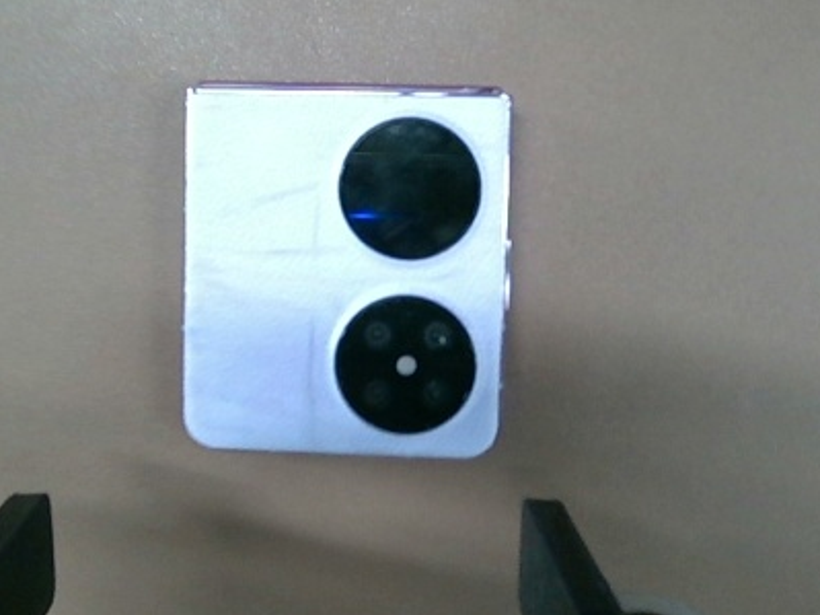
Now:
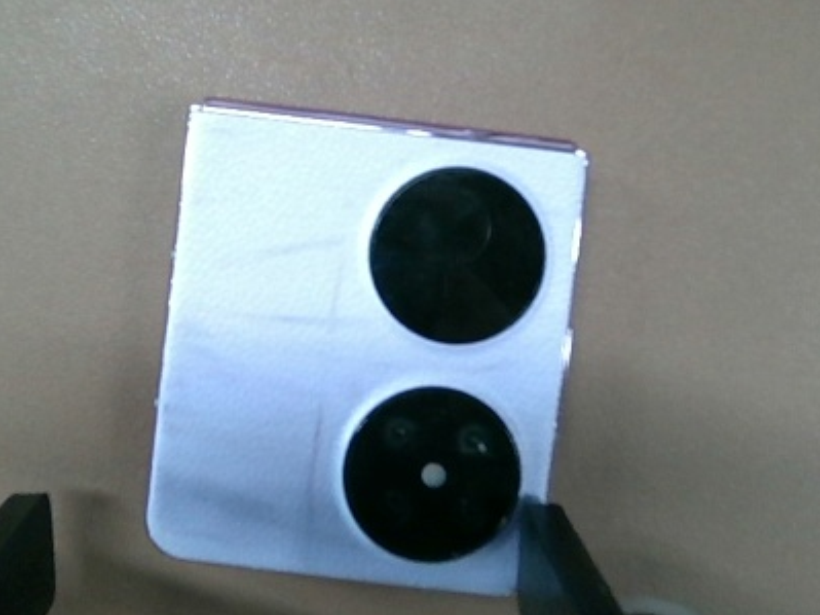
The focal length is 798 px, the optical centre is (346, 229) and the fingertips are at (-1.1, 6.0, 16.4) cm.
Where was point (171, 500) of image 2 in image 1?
[202, 403]
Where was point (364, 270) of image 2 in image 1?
[336, 207]
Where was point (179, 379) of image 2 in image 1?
[199, 307]
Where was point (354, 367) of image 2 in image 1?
[335, 285]
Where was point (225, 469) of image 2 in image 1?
[242, 375]
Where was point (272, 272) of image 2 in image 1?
[264, 216]
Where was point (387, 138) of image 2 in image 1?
[344, 100]
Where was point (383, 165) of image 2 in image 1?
[343, 122]
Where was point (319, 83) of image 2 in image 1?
[290, 59]
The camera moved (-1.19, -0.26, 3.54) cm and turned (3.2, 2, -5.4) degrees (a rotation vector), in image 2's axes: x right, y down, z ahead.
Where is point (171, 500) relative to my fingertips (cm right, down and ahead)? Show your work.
Match in image 1: (202, 403)
Lens distortion: small
With the camera's turn undone = (202, 403) rotated by (-3.2, -2, 5.4) degrees = (153, 436)
Parallax in y = 436 - 500 = -64 px
Pixels from centre = 436 - 229 = 207 px
Depth = (focal length · move down - pixels from centre · move ahead) / parallax = (798 · (-0.26) - 207 · 3.54) / (-64) = (-207.48 - 732.78) / (-64) = -940.26 / (-64) = 14.7 cm
Right of the camera = (x - centre x) · depth / focal length = (171 - 346) · 14.7 / 798 = -3.2 cm
Down from the camera = (y - centre y) · depth / focal length = (500 - 229) · 14.7 / 798 = 5.0 cm
Offset = (right, down, depth) - fingertips = (-3.2, 5.0, 14.7) - (-1.1, 6.0, 16.4) = (-2.1, -1.0, -1.7) cm
Between the fingers? maybe
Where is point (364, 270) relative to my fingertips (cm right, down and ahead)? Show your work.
Match in image 1: (336, 207)
Lens distortion: small
With the camera's turn undone = (336, 207) rotated by (-3.2, -2, 5.4) degrees = (308, 249)
Parallax in x = 308 - 364 = -56 px
Pixels from centre = 308 - 346 = -38 px
Depth = (focal length · move right - pixels from centre · move ahead) / parallax = (798 · (-1.19) - (-38) · 3.54) / (-56) = (-949.62 - (-134.52)) / (-56) = -815.1 / (-56) = 14.6 cm
Right of the camera = (x - centre x) · depth / focal length = (364 - 346) · 14.6 / 798 = 0.3 cm
Down from the camera = (y - centre y) · depth / focal length = (270 - 229) · 14.6 / 798 = 0.8 cm
Offset = (right, down, depth) - fingertips = (0.3, 0.8, 14.6) - (-1.1, 6.0, 16.4) = (1.4, -5.2, -1.8) cm
Between the fingers? no
